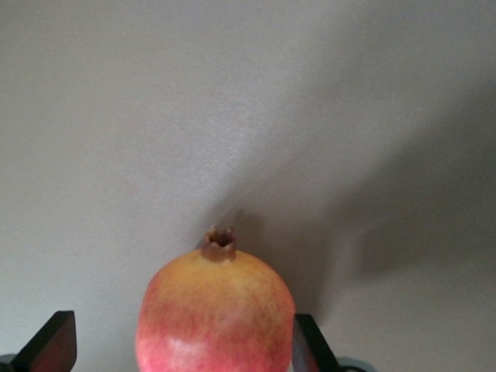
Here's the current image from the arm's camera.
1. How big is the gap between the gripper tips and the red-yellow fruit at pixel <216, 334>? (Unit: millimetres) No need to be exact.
~22 millimetres
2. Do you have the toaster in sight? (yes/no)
no
